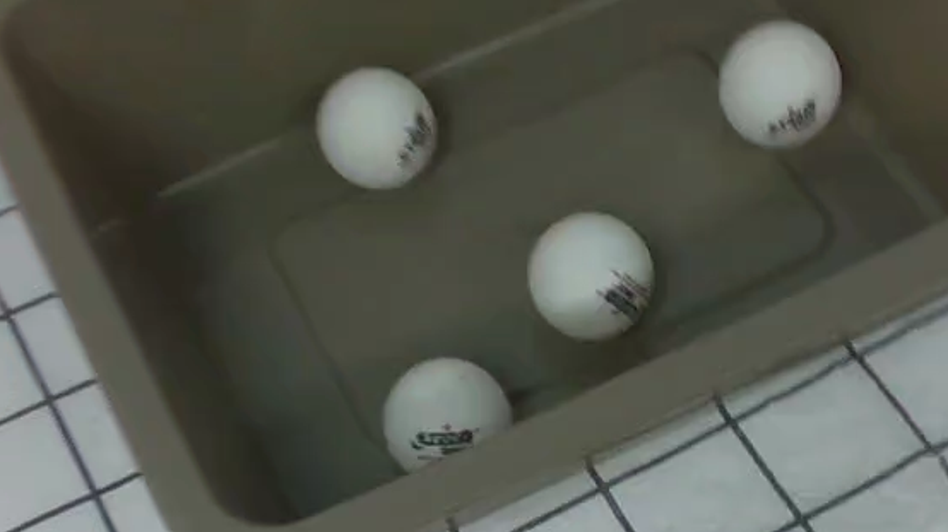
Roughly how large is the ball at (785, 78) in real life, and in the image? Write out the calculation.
Physical size ≈ 4.2 cm
Edge pixels: (736, 128), (824, 40)
Size in pixels = √((824 − 736)² + (128 − 40)²) = 124 px
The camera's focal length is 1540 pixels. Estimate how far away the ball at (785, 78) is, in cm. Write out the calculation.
Depth = focal length × physical size / size in pixels = 1540 × 4.2 / 124 = 52.2 cm
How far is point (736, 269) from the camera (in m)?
0.551
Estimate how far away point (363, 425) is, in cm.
52.4
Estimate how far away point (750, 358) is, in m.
0.423
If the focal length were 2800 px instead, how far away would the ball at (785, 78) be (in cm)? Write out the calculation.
Depth = focal length × physical size / size in pixels = 2800 × 4.2 / 124 = 94.8 cm
